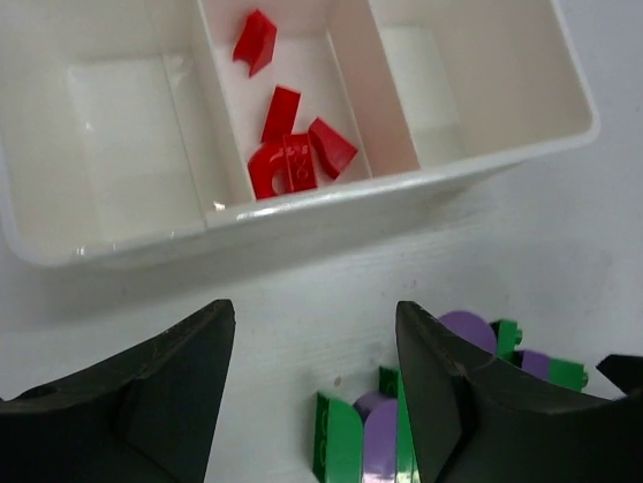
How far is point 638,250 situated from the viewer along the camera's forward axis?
1.091 ft

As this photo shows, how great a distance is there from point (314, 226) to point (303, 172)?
1.31 inches

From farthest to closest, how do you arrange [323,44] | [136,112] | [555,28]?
1. [323,44]
2. [136,112]
3. [555,28]

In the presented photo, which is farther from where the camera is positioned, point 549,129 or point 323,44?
point 323,44

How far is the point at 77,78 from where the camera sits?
26.4 cm

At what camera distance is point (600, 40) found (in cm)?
36.3

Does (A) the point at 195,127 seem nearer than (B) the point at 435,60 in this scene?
Yes

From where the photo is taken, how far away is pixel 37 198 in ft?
0.586

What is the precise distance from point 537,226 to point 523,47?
0.124 meters

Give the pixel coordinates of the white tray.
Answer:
(314, 214)

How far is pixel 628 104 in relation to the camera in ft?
1.173

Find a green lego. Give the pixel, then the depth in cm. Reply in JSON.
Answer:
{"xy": [341, 440], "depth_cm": 22.9}

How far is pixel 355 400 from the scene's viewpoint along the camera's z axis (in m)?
0.265

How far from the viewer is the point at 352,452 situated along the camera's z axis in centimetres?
22.9

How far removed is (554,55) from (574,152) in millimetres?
125

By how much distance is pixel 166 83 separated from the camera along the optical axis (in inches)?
10.83

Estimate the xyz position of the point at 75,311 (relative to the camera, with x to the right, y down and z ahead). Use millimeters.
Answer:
(-131, 38, 242)

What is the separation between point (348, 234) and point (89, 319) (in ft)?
0.506

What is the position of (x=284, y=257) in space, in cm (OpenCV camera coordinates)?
(-2.2, 1.0, 27.2)
